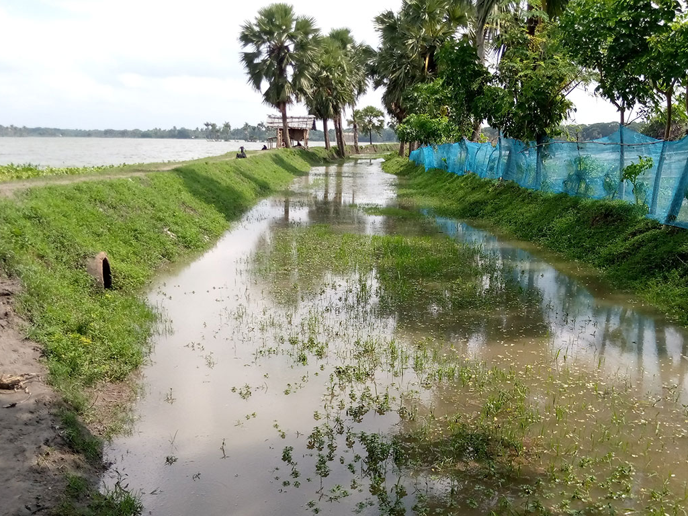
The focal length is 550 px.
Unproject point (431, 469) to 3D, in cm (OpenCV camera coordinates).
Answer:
(64, 154, 395)

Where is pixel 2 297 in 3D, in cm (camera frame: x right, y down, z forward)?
(-362, 42, 613)

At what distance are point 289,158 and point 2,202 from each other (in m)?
30.2

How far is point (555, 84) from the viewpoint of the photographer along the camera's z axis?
13631 millimetres

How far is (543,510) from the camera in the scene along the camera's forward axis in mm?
3457

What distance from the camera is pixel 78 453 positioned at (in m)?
4.23

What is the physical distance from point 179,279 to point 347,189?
55.2ft

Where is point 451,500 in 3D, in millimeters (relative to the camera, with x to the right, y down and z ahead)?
(723, 1619, 3622)

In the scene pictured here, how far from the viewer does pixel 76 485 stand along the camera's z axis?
150 inches

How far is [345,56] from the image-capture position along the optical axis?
1986 inches

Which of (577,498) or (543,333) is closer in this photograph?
(577,498)

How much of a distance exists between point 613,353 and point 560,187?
848cm

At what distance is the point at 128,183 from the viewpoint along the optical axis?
13.0 meters

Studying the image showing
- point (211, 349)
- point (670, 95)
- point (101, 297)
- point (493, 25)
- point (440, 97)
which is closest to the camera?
point (211, 349)

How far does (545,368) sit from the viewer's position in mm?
5561

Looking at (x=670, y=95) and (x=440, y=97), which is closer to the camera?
(x=670, y=95)

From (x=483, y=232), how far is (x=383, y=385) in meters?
9.06

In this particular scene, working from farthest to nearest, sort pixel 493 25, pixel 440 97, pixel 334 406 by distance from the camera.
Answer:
pixel 440 97 → pixel 493 25 → pixel 334 406

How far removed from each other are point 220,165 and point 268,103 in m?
18.6

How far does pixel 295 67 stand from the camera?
3852 centimetres

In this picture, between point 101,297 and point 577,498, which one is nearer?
point 577,498

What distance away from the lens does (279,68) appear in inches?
1504

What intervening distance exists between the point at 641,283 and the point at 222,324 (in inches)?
243
